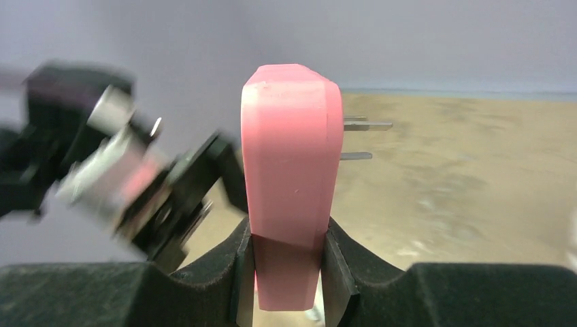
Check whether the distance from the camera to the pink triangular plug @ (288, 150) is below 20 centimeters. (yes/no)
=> Yes.
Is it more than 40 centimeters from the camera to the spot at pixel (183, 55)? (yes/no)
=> Yes.
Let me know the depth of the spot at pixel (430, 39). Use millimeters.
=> Approximately 557 millimeters.
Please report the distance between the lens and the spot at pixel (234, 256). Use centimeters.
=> Approximately 8.6 centimeters.
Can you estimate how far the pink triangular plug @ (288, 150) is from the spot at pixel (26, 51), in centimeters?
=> Approximately 68.4 centimeters.
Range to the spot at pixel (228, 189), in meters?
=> Approximately 0.269 meters.
